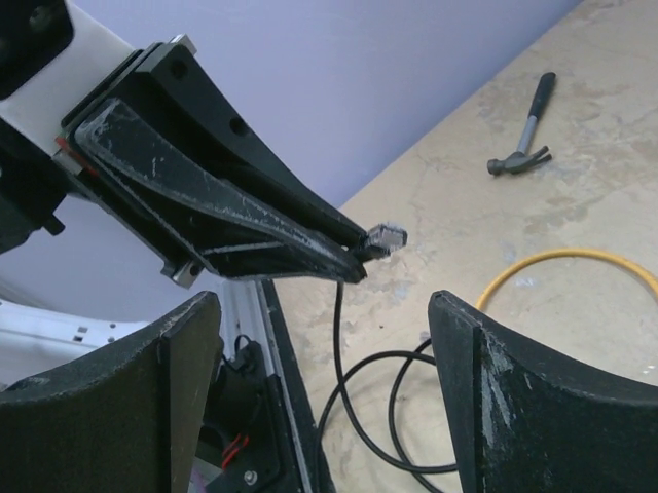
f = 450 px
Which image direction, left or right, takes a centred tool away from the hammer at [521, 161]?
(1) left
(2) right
(1)
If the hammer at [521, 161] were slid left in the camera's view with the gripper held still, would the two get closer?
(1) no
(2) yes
(2)
